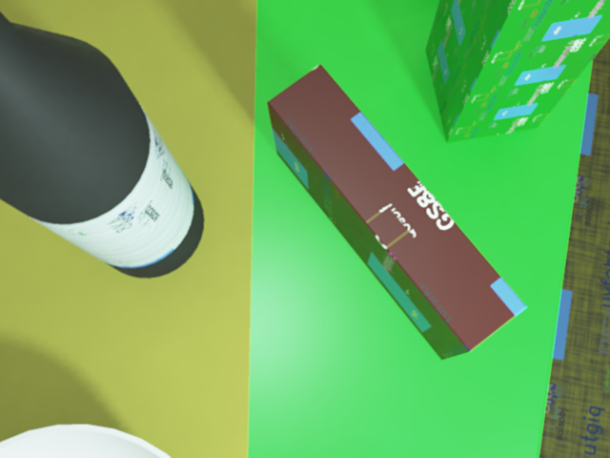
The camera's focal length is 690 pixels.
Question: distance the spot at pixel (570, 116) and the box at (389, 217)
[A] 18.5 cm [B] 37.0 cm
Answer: [A] 18.5 cm

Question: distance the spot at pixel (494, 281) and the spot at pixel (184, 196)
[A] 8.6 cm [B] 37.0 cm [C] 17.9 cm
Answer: [C] 17.9 cm

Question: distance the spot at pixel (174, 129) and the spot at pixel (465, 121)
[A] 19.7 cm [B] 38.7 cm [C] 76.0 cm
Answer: [A] 19.7 cm

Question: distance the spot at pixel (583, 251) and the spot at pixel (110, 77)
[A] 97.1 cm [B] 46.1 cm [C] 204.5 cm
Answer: [A] 97.1 cm

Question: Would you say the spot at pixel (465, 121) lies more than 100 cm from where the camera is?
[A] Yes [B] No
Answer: [B] No

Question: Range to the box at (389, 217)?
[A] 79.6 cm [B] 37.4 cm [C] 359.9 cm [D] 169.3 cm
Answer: [B] 37.4 cm

